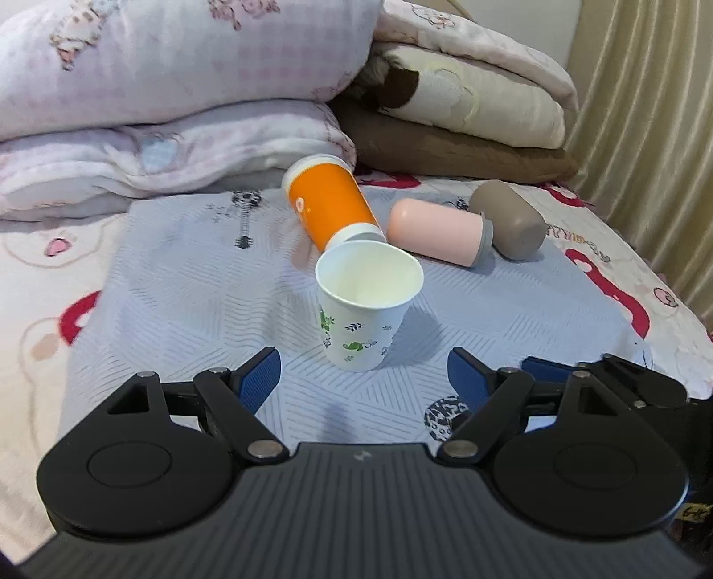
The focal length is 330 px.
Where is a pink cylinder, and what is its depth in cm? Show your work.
Pixel: (441, 232)
Edges: (389, 218), (491, 245)
Size in the image = √((491 - 389)² + (245 - 218)²) = 106 px
True size ≈ 11.7 cm
Depth = focal length × true size / size in the image = 330 × 11.7 / 106 = 36.4 cm
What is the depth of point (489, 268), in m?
0.39
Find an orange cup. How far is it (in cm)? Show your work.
Pixel: (323, 192)
Edges: (302, 222), (360, 191)
Size in the image = √((360 - 302)² + (222 - 191)²) = 66 px
True size ≈ 6.9 cm
Depth = focal length × true size / size in the image = 330 × 6.9 / 66 = 34.5 cm
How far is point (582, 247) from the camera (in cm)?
56.2
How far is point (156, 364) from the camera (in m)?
0.21
